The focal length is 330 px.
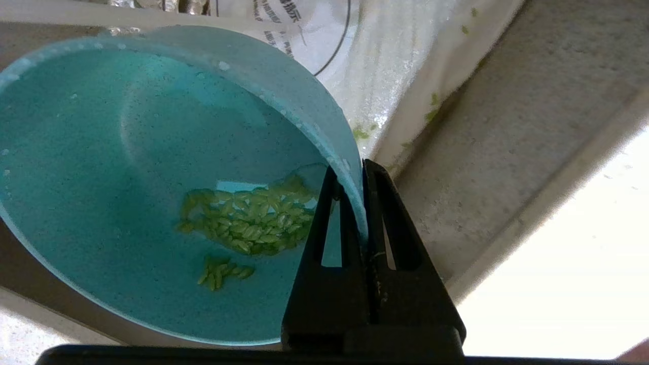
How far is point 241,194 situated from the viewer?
17.6 centimetres

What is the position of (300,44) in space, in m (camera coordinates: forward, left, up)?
(0.339, 0.026, 0.145)

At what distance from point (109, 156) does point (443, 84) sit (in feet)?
0.988

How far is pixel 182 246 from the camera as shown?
0.585 feet

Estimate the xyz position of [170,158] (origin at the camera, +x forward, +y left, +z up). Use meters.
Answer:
(0.168, 0.080, 0.013)

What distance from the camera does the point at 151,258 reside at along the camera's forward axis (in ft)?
0.555

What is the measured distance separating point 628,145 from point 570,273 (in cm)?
7.4

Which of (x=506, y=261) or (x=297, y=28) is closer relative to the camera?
(x=506, y=261)

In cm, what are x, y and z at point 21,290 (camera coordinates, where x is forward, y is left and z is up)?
(28.7, 27.1, -9.5)

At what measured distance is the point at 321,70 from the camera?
347mm

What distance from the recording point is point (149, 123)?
0.155m

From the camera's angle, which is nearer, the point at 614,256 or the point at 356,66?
the point at 614,256

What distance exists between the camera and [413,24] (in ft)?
1.031

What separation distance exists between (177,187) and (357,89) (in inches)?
9.15

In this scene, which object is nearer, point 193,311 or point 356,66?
point 193,311

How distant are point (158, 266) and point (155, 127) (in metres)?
0.072

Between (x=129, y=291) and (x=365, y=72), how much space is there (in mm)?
285

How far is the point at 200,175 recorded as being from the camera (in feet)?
0.574

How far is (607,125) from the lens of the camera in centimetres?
15.4

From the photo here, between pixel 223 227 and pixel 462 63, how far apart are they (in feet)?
0.914

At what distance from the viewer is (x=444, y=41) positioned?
0.316 metres
